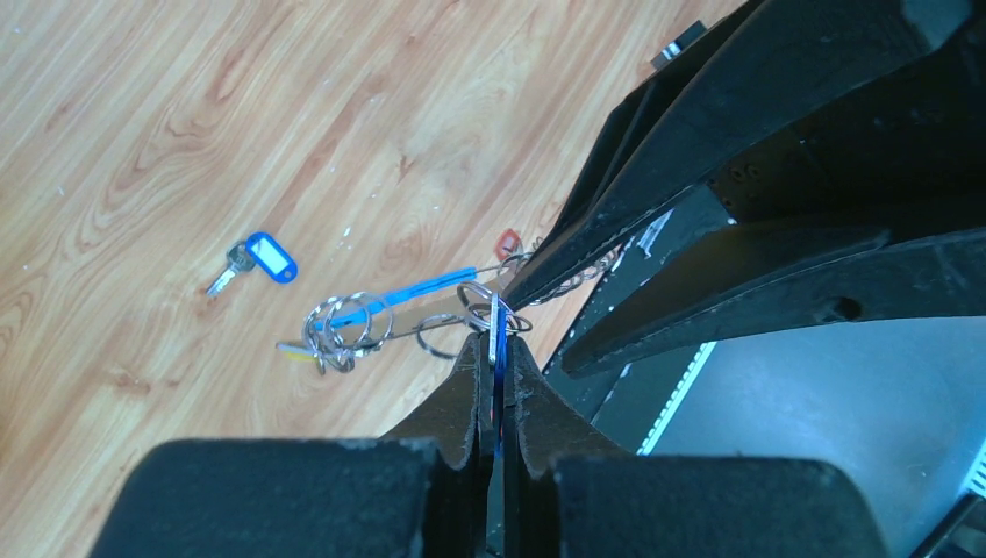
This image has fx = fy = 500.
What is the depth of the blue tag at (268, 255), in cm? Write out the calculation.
Physical size ≈ 4.8 cm
Opposite edges: (250, 235), (291, 279)
Size in pixels = √((291 - 250)² + (279 - 235)²) = 60 px
Distance = focal length · physical size / size in pixels = 500 · 4.8 / 60 = 40.0 cm
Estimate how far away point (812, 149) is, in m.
0.122
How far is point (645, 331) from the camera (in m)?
0.144
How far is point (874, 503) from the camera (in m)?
0.524
